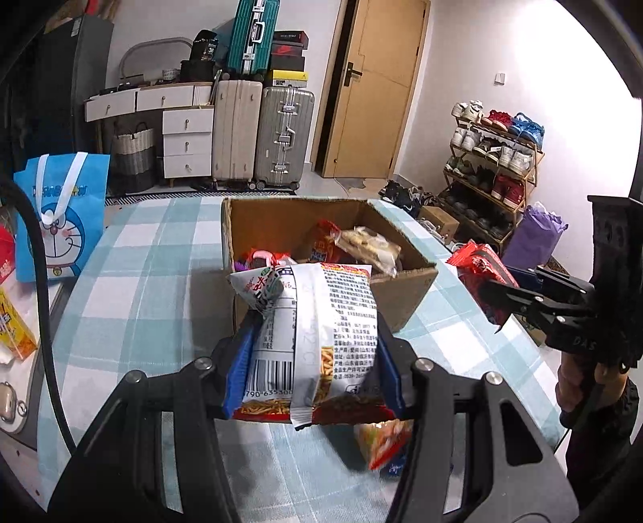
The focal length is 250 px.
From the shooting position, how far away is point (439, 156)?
2391 mm

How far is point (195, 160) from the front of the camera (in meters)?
2.05

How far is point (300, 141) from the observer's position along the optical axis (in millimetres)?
2021

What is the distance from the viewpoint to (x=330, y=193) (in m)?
2.39

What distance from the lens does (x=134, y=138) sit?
1.68 metres

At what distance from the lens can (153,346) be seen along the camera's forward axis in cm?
27.3

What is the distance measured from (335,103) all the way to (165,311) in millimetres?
2621

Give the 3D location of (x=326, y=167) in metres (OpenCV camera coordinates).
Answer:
(0.134, -0.973, 2.703)

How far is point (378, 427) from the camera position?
18.9cm

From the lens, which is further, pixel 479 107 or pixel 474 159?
pixel 474 159

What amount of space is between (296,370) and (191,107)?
240.3 cm

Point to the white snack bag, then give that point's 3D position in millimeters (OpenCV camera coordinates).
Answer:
(318, 342), at (1, 34, 91)

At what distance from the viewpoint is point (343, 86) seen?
216.9 centimetres

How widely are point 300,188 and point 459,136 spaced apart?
62.97 inches

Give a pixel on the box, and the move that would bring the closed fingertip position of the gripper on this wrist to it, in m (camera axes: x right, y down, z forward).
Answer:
[402, 298], offset (0.114, 0.024, 0.173)

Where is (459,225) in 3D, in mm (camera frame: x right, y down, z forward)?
(1301, -249, 1941)

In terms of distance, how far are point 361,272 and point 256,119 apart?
217.0 cm

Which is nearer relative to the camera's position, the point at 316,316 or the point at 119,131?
the point at 316,316

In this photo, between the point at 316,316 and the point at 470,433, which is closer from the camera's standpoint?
the point at 470,433
